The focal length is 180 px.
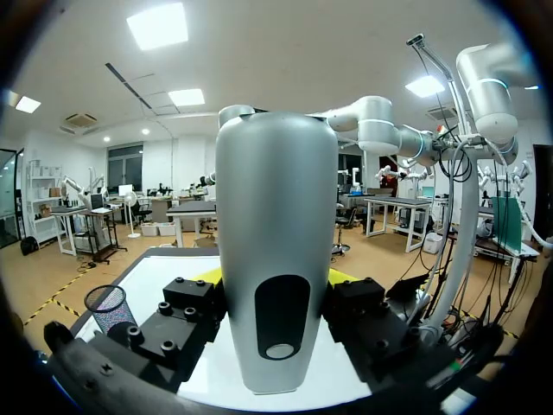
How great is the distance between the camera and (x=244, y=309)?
0.249 ft

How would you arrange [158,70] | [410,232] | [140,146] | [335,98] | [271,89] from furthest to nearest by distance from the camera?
[140,146]
[335,98]
[271,89]
[410,232]
[158,70]

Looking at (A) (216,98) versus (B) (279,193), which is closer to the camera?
(B) (279,193)

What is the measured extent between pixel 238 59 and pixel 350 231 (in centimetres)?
374.3

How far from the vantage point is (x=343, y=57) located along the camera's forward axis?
5.525 feet

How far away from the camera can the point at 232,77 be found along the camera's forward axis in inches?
87.56

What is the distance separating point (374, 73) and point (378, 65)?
24.3 cm

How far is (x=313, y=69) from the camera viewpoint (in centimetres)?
207.4

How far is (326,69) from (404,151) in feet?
7.522

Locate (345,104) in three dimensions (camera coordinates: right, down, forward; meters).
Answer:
(1.401, -1.982, 3.162)

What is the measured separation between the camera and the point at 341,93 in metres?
2.747

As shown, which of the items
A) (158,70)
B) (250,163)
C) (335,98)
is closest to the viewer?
(250,163)

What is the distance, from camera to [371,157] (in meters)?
5.149

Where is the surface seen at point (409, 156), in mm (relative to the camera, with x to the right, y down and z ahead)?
(511, -171, 553)

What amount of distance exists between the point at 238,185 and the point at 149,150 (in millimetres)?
6139

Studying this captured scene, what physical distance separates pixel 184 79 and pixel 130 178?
13.814 feet

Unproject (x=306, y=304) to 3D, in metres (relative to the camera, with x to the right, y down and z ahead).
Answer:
(0.014, 0.049, 0.076)

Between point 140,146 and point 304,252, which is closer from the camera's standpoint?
point 304,252

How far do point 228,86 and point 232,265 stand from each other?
125.26 inches

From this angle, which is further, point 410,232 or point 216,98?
point 216,98

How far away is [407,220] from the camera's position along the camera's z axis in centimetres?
299.4

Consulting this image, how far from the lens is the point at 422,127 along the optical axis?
3622mm

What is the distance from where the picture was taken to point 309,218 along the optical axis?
0.071m
